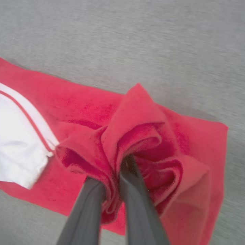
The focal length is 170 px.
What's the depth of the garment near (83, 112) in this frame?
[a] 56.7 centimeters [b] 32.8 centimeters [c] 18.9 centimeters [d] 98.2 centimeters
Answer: [c]
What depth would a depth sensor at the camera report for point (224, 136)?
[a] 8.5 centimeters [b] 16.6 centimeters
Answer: [b]
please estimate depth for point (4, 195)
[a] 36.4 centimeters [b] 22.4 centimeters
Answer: [b]
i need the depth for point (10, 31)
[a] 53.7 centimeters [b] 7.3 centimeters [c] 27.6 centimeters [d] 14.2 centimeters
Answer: [c]
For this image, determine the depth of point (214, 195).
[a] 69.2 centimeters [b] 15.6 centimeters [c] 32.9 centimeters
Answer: [b]
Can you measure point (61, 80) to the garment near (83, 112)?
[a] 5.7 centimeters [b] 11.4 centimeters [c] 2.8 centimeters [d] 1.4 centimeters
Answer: [a]
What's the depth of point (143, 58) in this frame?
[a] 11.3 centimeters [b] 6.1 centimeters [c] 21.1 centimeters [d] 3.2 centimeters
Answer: [c]
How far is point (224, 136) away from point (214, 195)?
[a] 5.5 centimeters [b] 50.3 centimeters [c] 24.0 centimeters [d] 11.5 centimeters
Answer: [a]
